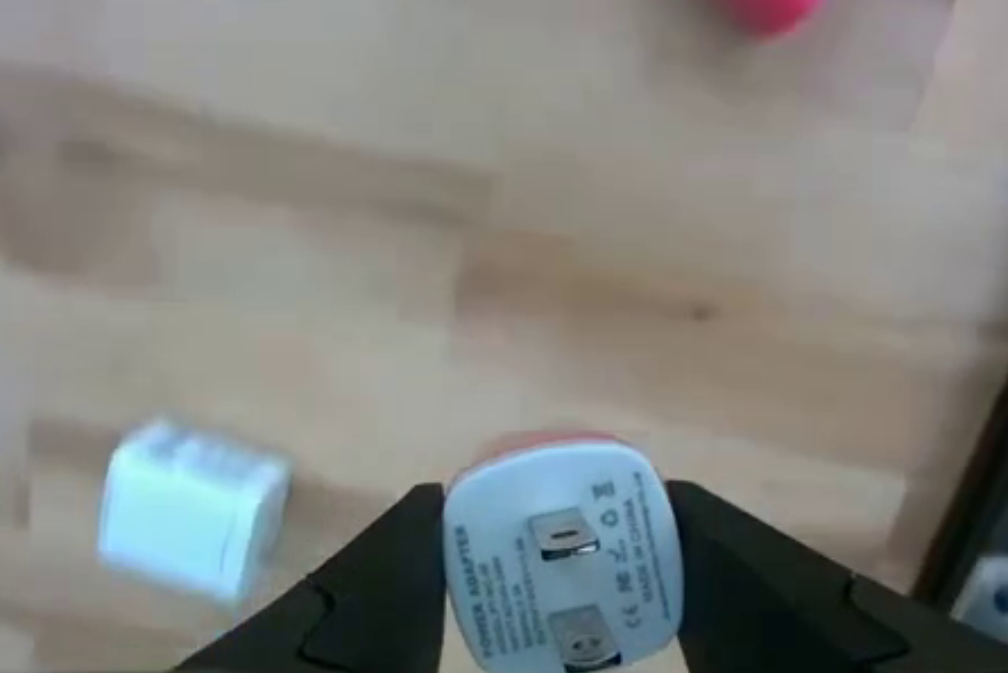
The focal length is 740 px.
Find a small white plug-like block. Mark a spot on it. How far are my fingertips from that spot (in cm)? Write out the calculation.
Where the fingertips would meet: pixel (571, 524), depth ≈ 10.9 cm
Small white plug-like block: pixel (195, 492), depth ≈ 20.6 cm
Forward = object depth − fingertip depth = 20.6 − 10.9 = 9.7 cm
Right of the fingertips ≈ -9.6 cm
Down from the fingertips ≈ 0.8 cm
Distance = √(forward² + right² + down²) = √(9.7² + (-9.6)² + 0.8²) = 13.7 cm
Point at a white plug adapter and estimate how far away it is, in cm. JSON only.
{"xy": [562, 542], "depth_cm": 9.3}
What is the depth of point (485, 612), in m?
0.094
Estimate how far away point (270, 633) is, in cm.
6.5
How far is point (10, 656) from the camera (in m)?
0.268
